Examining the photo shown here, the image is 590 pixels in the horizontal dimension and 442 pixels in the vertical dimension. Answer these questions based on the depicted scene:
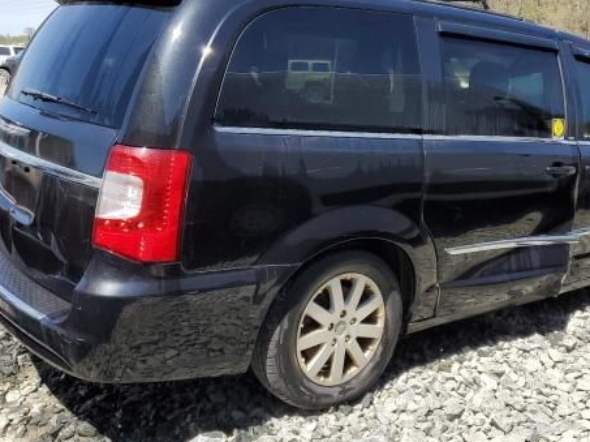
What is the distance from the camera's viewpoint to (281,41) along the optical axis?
2.70 metres

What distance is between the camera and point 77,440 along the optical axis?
2.88 metres

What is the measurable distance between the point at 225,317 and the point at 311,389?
0.64 m

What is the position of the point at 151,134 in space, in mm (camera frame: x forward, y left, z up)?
(2425, 509, 307)

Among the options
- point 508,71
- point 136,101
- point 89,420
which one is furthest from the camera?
point 508,71

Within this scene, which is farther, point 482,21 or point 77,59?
point 482,21

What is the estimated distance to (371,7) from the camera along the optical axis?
3002 mm

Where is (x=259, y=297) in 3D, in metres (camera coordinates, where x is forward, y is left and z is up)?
(2.69, 0.14, -0.30)

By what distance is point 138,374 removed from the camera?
2.61m

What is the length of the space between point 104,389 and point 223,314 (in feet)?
3.22

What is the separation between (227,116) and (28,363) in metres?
1.81

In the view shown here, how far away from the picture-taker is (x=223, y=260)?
257 centimetres

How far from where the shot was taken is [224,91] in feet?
8.31

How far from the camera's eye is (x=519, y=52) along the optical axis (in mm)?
3651

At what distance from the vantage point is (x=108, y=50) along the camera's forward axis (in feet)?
8.93

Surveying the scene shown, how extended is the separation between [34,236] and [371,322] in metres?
1.53

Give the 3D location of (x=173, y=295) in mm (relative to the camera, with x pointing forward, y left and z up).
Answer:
(2494, 441, -271)

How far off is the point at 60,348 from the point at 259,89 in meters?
1.23

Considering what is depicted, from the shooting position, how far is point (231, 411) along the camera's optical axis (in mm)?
3096

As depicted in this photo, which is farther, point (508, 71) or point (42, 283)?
point (508, 71)

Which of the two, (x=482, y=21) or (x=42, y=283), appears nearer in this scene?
(x=42, y=283)

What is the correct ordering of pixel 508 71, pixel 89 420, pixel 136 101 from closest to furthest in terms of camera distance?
pixel 136 101 < pixel 89 420 < pixel 508 71

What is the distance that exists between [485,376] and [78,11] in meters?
2.67
